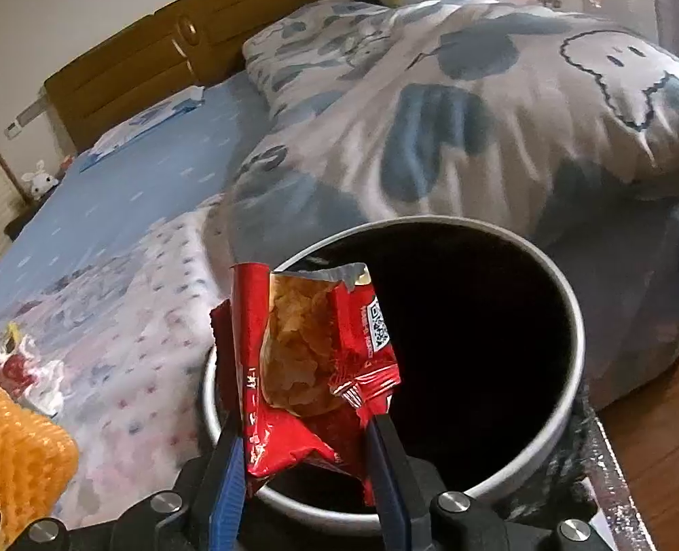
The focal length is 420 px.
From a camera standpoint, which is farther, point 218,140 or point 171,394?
point 218,140

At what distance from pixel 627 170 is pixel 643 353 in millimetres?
361

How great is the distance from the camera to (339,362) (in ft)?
0.38

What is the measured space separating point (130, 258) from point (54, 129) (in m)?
2.27

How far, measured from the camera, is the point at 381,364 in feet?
0.40

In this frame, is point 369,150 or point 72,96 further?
point 72,96

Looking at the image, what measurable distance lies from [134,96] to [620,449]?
8.160 feet

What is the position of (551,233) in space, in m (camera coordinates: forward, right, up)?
(0.330, 0.183, 0.040)

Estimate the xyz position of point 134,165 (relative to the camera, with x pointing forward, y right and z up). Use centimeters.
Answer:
(125.0, -67.6, 38.4)

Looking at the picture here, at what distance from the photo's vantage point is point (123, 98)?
1.94 m

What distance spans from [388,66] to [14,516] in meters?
0.63

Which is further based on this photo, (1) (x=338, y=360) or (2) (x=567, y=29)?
(2) (x=567, y=29)

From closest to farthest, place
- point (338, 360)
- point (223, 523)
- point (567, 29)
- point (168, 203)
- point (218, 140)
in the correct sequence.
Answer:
point (223, 523), point (338, 360), point (567, 29), point (168, 203), point (218, 140)

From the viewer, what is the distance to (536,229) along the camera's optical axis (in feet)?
1.06

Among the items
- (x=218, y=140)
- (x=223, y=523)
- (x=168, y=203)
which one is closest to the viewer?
(x=223, y=523)

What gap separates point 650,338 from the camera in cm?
49.0

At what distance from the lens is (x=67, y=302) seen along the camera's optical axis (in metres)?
0.43

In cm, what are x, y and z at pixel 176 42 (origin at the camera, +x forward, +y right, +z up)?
(185.0, -82.4, 126.0)

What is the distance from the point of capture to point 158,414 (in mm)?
231

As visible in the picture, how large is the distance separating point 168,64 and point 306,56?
119.4cm

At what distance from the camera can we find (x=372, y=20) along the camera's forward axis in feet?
3.62

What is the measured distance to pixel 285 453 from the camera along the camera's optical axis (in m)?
0.10

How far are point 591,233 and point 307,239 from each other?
30.8cm
